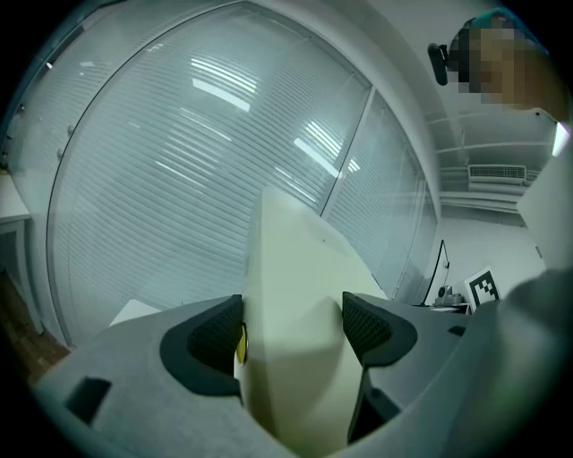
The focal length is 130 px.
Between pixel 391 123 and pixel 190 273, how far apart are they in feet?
4.812

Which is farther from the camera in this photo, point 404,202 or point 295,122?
point 404,202

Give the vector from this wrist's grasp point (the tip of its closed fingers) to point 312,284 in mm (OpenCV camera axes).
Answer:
(15, -2, 9)

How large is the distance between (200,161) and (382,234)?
0.969 m

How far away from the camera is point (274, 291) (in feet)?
0.335

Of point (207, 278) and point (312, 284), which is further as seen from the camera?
point (207, 278)

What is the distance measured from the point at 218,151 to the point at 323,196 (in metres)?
0.413

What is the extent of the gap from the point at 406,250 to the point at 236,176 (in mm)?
1340

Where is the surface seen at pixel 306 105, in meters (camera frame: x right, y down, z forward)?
(0.077, -0.515, 0.442)

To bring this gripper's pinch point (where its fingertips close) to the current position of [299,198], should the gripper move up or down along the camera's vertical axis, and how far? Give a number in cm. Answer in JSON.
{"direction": "up", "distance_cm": 16.7}

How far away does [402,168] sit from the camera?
79.1 centimetres

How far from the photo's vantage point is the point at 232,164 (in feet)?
1.244

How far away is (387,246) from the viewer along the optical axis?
2.569 feet

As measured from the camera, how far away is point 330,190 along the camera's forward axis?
543mm

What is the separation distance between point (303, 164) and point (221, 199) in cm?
31.5

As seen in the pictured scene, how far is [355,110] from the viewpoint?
0.548 metres

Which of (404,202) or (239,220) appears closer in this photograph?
(239,220)

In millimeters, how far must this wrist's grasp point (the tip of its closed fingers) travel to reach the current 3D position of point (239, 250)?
361

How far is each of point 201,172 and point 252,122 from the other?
239mm

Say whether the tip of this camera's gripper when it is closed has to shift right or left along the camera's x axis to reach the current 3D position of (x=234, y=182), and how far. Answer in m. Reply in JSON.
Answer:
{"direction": "left", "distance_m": 0.176}

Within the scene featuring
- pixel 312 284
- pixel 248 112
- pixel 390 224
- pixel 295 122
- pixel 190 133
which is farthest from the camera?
pixel 390 224

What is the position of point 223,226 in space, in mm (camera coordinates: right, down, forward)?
(-202, -6, 397)

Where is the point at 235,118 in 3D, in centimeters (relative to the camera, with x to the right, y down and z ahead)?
(-17.1, -36.2, 35.4)

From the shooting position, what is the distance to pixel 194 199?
0.349 meters

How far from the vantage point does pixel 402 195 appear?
812 mm

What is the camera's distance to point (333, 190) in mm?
513

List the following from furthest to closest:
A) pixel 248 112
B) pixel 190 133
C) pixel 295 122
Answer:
pixel 295 122
pixel 248 112
pixel 190 133
